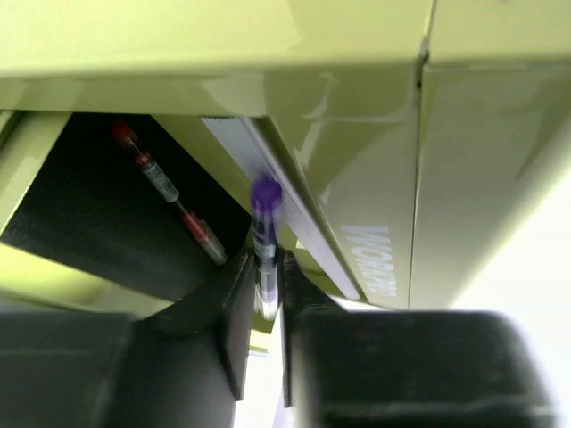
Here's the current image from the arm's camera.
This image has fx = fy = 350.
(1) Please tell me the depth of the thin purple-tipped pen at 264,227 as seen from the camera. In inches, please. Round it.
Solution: It's roughly 5 inches from the lens.
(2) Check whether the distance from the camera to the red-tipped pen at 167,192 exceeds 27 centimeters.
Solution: No
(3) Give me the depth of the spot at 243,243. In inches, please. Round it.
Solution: Close to 13 inches.
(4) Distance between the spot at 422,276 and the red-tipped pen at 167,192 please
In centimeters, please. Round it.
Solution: 15 centimeters or so.
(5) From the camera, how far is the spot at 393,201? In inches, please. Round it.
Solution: 4 inches.
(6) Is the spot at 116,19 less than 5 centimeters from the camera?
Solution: No
